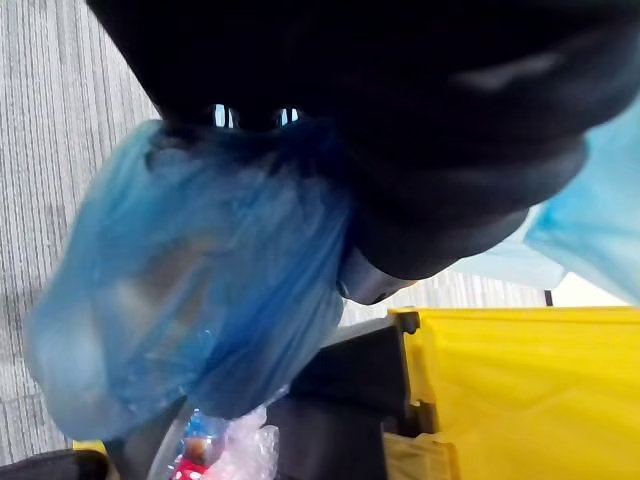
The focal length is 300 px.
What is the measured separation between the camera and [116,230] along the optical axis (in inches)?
3.11

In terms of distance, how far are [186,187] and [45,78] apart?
22.50 inches

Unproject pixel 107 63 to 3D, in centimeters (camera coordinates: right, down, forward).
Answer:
(-35.6, -30.0, 49.1)

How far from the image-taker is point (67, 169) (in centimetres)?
44.4

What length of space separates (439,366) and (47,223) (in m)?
0.547

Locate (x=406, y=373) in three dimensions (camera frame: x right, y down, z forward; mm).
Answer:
(88, 139, 337)

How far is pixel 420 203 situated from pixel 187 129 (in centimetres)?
6.4

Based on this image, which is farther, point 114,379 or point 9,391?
point 9,391

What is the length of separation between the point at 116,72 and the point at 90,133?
118 mm

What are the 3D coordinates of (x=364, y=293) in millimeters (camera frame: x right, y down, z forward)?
(11, 14, 94)

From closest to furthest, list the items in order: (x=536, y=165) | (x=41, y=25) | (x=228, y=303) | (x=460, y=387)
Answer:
(x=536, y=165) < (x=228, y=303) < (x=460, y=387) < (x=41, y=25)

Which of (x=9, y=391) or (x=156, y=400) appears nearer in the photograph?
(x=156, y=400)

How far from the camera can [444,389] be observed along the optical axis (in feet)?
1.064

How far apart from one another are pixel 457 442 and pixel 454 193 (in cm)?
33.3

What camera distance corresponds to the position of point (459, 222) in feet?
0.239

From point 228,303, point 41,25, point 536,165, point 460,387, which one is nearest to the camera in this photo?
point 536,165

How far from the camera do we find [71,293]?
8.2 centimetres

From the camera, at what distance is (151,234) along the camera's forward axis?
7.7 centimetres

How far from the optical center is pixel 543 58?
1.71 inches

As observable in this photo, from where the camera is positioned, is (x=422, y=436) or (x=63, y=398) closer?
(x=63, y=398)

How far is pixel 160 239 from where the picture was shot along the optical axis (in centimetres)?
7.8

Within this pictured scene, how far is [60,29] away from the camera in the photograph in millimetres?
454

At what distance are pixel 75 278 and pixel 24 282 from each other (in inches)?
18.34
